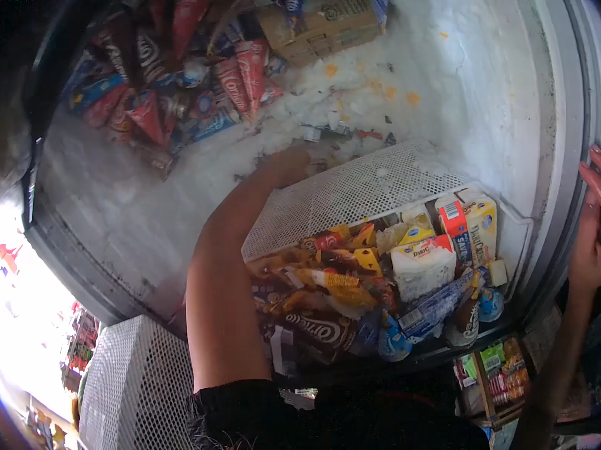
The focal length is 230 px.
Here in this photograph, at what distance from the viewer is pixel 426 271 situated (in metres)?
0.218

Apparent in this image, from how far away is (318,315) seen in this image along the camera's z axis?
1.070 ft

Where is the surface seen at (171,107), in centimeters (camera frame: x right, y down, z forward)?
(-21.0, -18.8, 29.3)

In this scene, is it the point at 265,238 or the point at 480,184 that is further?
the point at 265,238

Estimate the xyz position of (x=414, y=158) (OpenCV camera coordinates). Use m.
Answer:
(0.187, -0.112, 0.339)

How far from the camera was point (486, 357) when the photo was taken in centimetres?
60.5

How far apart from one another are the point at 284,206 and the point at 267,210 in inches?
1.57

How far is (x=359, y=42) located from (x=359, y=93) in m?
0.131

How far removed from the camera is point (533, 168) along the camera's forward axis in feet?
0.408

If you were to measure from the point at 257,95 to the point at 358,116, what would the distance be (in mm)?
260

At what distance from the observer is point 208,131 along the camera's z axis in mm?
420

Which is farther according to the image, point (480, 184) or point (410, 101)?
point (410, 101)

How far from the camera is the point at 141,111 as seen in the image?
255 millimetres

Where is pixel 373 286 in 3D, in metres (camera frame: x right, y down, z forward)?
(0.089, 0.077, 0.269)

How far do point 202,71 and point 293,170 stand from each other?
0.283 meters

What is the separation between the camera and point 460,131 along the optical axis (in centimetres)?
24.2

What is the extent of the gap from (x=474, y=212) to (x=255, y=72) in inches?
14.99

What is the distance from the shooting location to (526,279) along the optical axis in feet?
0.652

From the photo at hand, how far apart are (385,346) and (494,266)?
0.623 ft

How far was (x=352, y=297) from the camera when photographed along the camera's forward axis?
242 mm
